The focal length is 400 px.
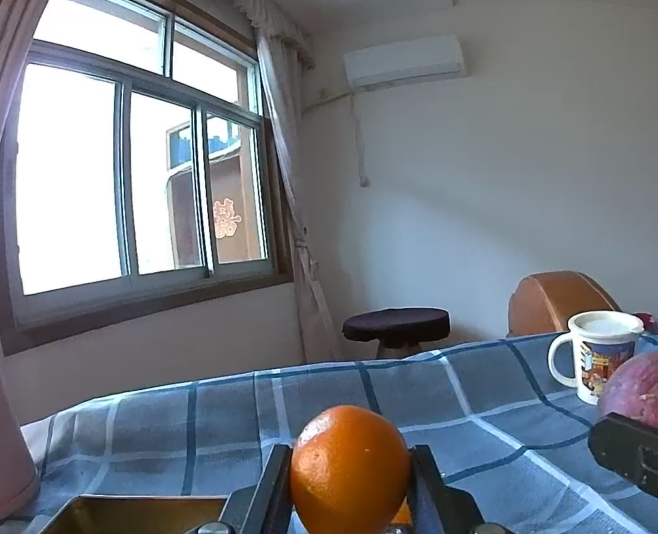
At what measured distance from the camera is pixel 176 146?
1.844m

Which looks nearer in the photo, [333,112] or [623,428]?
[623,428]

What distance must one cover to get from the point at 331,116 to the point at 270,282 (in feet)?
4.265

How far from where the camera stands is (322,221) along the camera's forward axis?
2.824 m

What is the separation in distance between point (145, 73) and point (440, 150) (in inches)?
71.36

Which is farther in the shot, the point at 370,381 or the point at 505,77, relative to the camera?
the point at 505,77

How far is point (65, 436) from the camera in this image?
1.245 ft

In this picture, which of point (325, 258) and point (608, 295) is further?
point (325, 258)

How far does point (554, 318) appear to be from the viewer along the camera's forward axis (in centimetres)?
121.7

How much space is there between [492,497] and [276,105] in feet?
8.090

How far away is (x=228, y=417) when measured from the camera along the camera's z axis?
408 millimetres

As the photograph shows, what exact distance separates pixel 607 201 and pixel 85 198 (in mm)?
2788

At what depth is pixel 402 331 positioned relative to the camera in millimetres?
2122

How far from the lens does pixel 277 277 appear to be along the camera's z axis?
2408 mm

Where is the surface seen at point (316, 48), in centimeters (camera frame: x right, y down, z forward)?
(-10.7, -170.6, 276.5)

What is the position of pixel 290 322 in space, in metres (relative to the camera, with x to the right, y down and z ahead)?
(-0.241, 0.345, 2.515)

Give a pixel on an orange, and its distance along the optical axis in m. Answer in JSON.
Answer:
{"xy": [349, 477], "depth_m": 0.088}

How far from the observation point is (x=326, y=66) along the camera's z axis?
2745 mm
